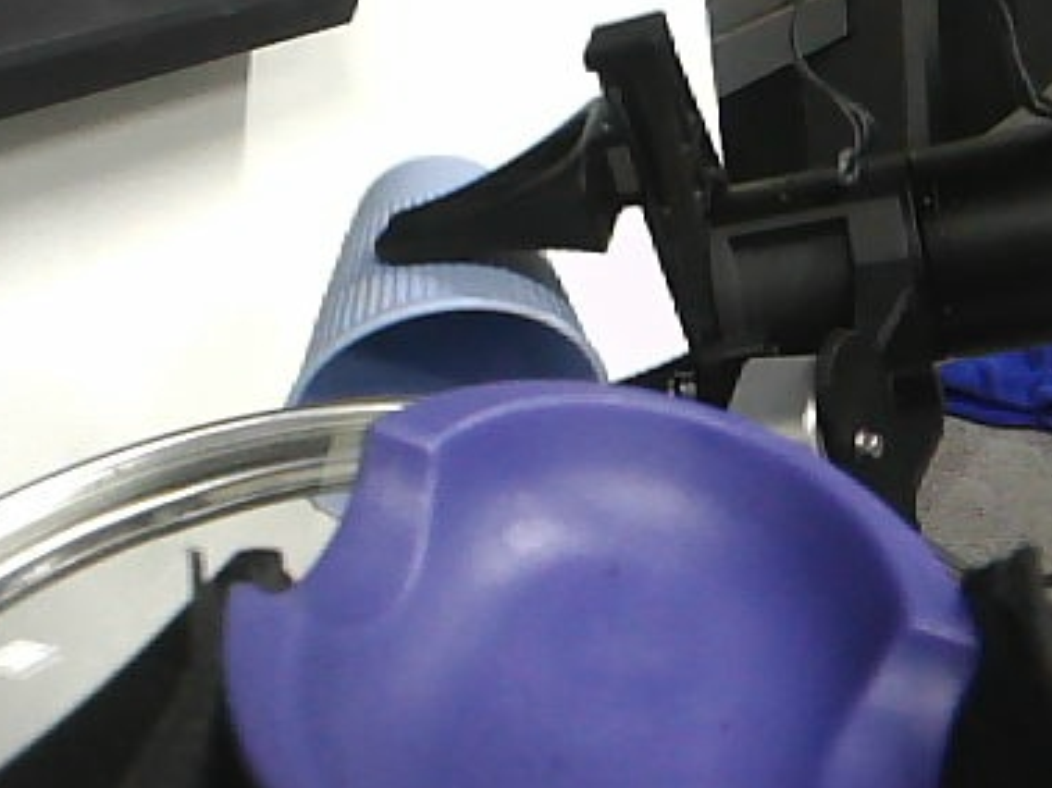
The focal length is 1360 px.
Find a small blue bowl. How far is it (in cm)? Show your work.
Position in the image: (603, 697)
Opposite edges: (226, 657), (951, 717)
Span in the image = √((951 - 226)² + (717 - 657)²) = 727 px
True span ≈ 5.9 cm
Depth = focal length × true span / span in the image = 1360 × 5.9 / 727 = 11.0 cm
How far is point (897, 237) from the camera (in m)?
0.320
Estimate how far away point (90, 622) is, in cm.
10.3
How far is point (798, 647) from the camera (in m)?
0.119
